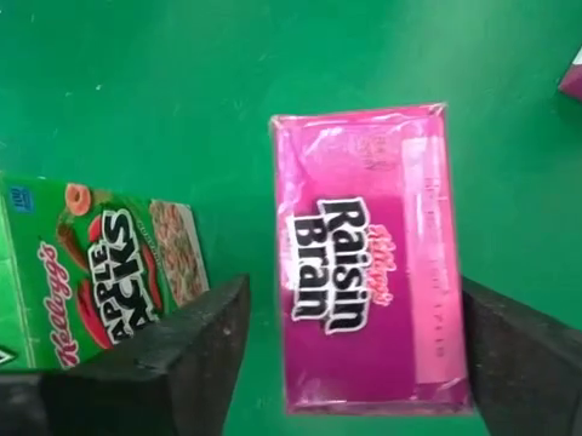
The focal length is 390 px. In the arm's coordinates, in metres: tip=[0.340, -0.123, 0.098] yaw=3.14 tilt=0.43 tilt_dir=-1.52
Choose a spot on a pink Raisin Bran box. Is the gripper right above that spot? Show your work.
Pink Raisin Bran box: at (363, 262)
Where the gripper would land: (347, 289)
Error right in the picture ≈ 0.002 m
Error up in the picture ≈ 0.009 m
Picture right, in the arm's axes = (cos(yaw), sin(yaw)) = (cos(3.14), sin(3.14)) = (-1.000, 0.002)
Picture up, in the arm's axes = (-sin(yaw), cos(yaw)) = (-0.002, -1.000)
Move = error right × picture right + error up × picture up = 0.002 × (-1.000, 0.002) + 0.009 × (-0.002, -1.000) = (-0.002, -0.009) m
New position = tip + move = (0.340, -0.123) + (-0.002, -0.009) = (0.338, -0.132) m
Distance to move = √((-0.002)² + (-0.009)²) = 0.009 m
Lined up (within 0.02 m)? 0.009 < 0.02, so yes
